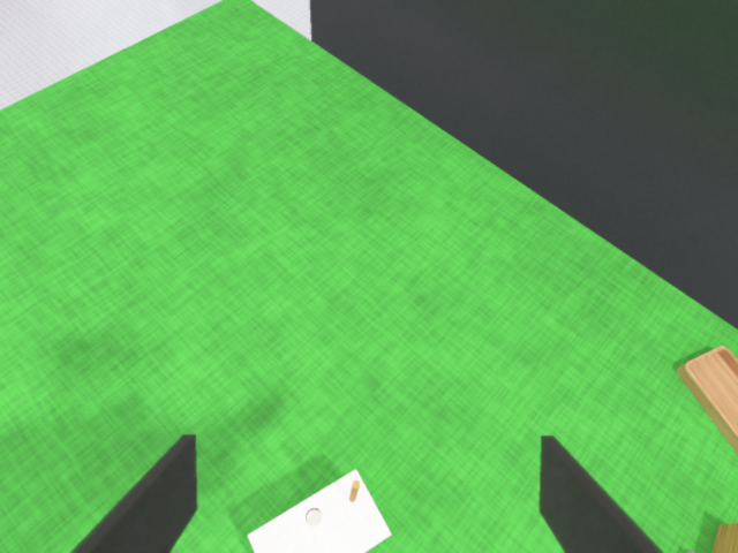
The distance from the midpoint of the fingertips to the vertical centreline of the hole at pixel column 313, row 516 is 0.022 meters.
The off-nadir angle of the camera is 30°.
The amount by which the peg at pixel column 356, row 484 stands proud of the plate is 0.066 meters.
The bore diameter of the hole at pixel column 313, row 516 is 0.010 meters.
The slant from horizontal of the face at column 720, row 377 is 0°.
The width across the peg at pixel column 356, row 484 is 0.004 meters.
